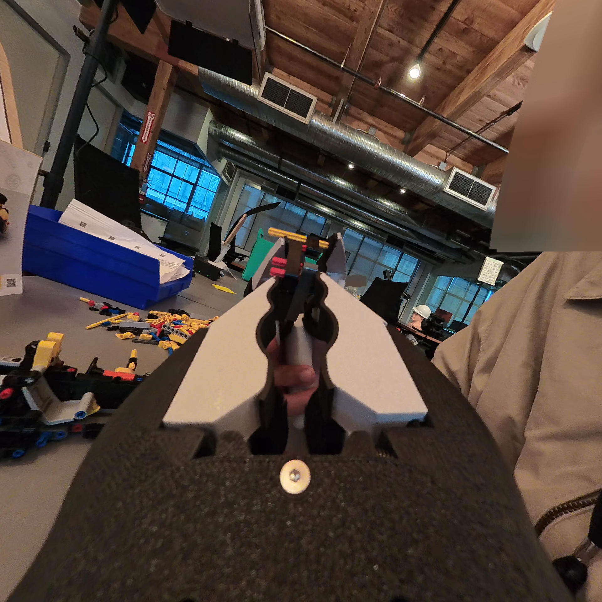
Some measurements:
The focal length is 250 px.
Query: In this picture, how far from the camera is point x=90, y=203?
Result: Estimated at 44.5 in.
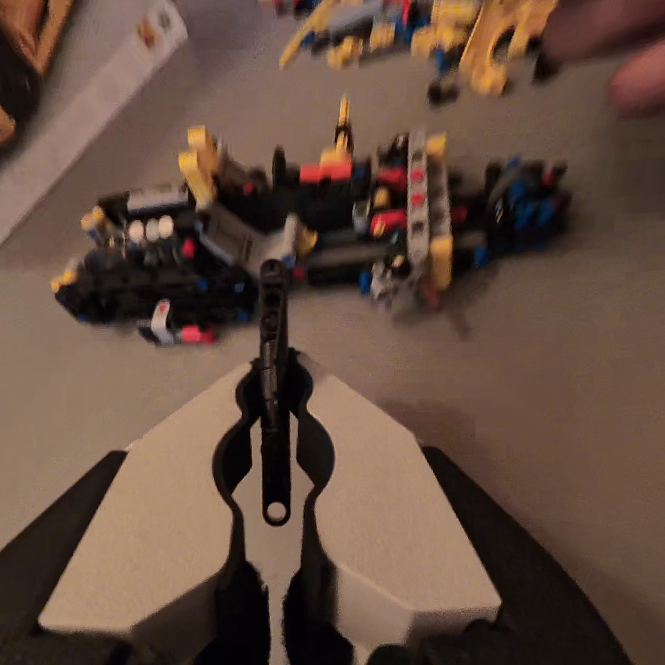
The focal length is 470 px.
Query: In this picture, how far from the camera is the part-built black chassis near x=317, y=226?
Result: Estimated at 9.2 in.
